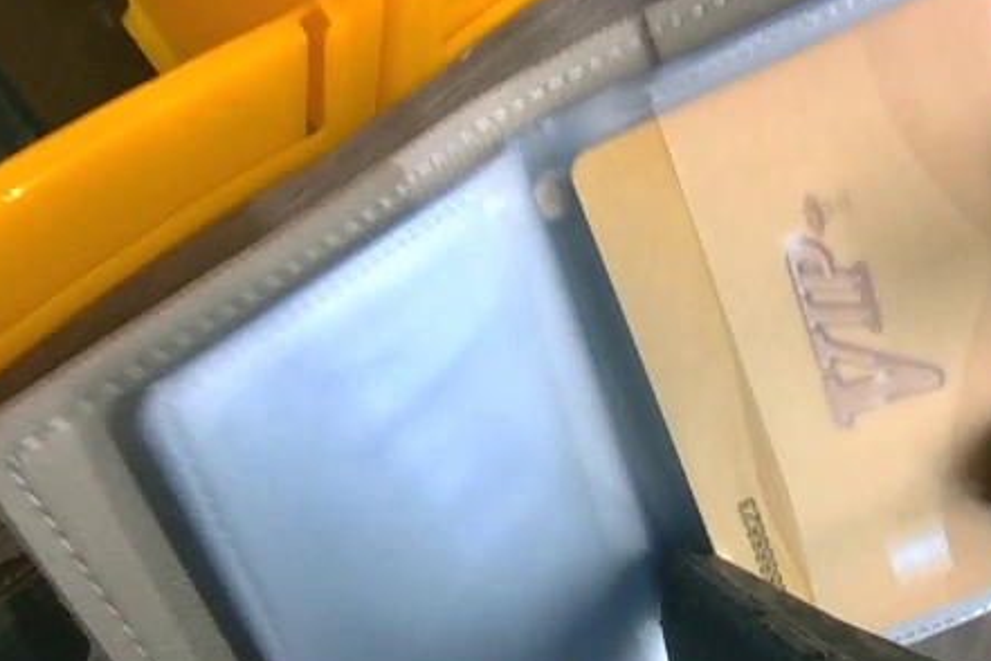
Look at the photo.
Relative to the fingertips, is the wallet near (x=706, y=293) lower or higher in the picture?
The wallet near (x=706, y=293) is higher in the picture.
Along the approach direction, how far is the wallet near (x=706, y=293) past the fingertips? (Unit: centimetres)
Looks like 1.1 cm.
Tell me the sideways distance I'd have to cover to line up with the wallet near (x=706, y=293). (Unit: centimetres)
4.3 cm to the right.
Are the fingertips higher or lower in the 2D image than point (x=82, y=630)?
The fingertips are higher in the 2D image.
